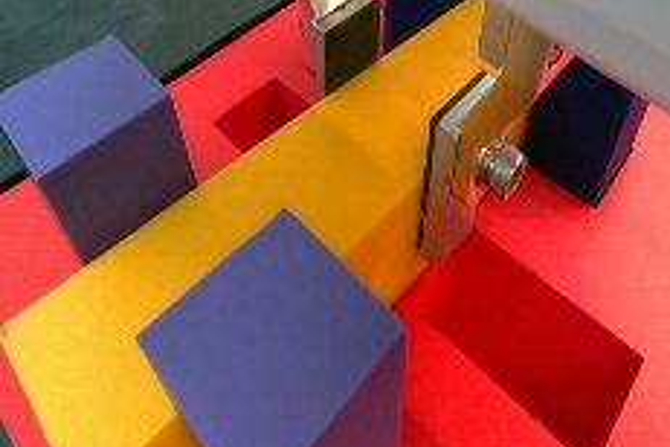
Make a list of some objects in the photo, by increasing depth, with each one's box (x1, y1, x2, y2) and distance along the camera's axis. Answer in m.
1. purple block: [0, 38, 194, 261], 0.095 m
2. dark blue block: [522, 58, 647, 206], 0.148 m

